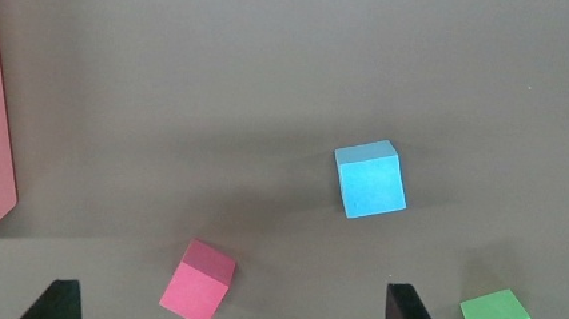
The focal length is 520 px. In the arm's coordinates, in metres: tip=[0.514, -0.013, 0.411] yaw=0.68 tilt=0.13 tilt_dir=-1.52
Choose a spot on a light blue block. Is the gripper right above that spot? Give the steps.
Light blue block: pixel (369, 167)
Spot straight below the gripper: (289, 81)
Gap right in the picture ≈ 0.083 m
Gap up in the picture ≈ -0.080 m
Picture right, in the arm's axes = (cos(yaw), sin(yaw)) = (cos(0.68), sin(0.68)) = (0.778, 0.629)
Picture up, in the arm's axes = (-sin(yaw), cos(yaw)) = (-0.629, 0.778)
Move = gap right · picture right + gap up · picture up = 0.083 · (0.778, 0.629) + (-0.080) · (-0.629, 0.778) = (0.115, -0.010) m
Goal = tip + move = (0.514, -0.013) + (0.115, -0.010) = (0.629, -0.023) m
Distance to move = √(0.115² + (-0.010)²) = 0.115 m
Lined up (within 0.02 m)? 0.115 ≥ 0.02, so no
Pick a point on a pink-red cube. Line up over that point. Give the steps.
Pink-red cube: pixel (198, 287)
Spot straight below the gripper: (289, 81)
Gap right in the picture ≈ -0.098 m
Gap up in the picture ≈ -0.215 m
Picture right, in the arm's axes = (cos(yaw), sin(yaw)) = (cos(0.68), sin(0.68)) = (0.778, 0.629)
Picture up, in the arm's axes = (-sin(yaw), cos(yaw)) = (-0.629, 0.778)
Move = gap right · picture right + gap up · picture up = -0.098 · (0.778, 0.629) + (-0.215) · (-0.629, 0.778) = (0.059, -0.229) m
Goal = tip + move = (0.514, -0.013) + (0.059, -0.229) = (0.573, -0.242) m
Distance to move = √(0.059² + (-0.229)²) = 0.236 m
Lined up already (within 0.02 m)? 0.236 ≥ 0.02, so no
